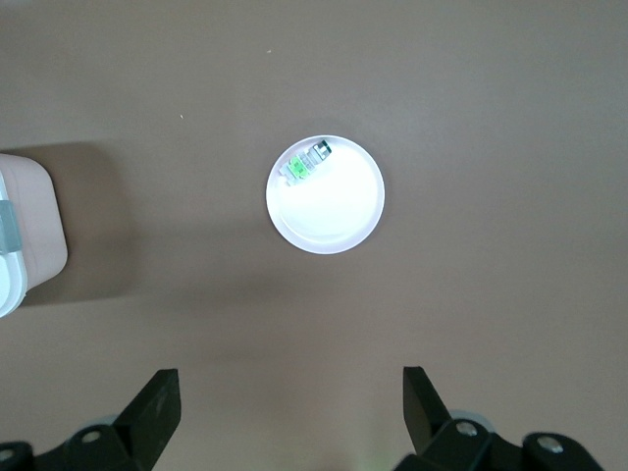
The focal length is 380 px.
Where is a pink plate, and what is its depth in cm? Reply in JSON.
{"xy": [334, 210], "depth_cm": 61.2}
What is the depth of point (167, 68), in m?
0.578
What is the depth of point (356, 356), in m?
0.658
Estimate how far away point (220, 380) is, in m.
0.666
